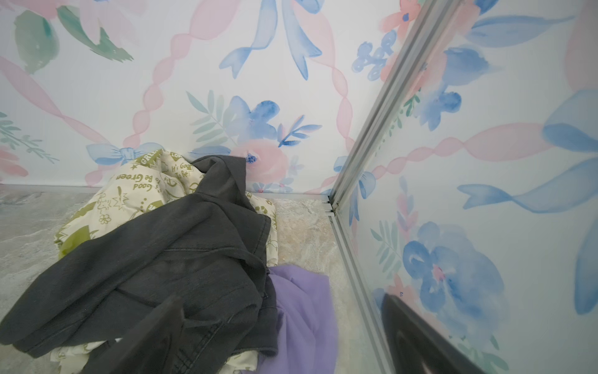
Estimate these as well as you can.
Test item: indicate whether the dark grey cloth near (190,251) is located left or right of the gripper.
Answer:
left
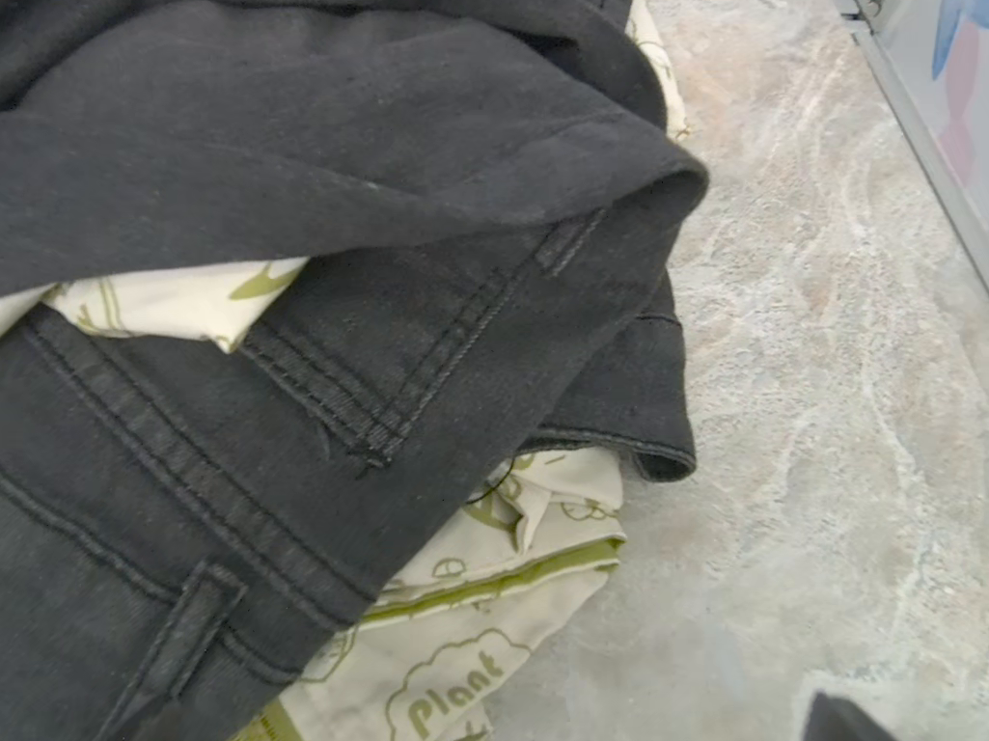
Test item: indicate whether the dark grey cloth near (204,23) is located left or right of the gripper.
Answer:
left
